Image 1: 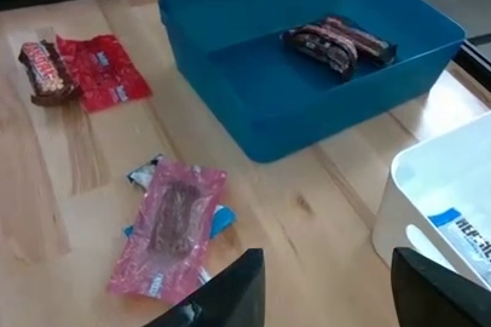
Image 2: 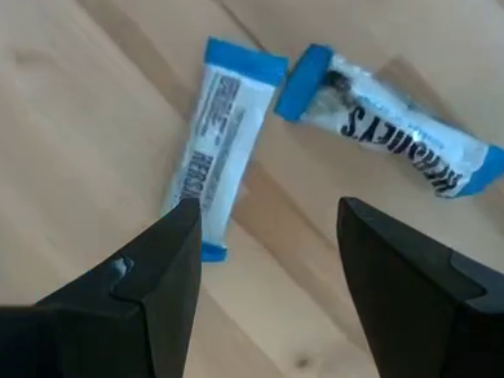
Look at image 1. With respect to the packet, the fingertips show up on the right side of the frame.
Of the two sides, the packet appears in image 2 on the right.
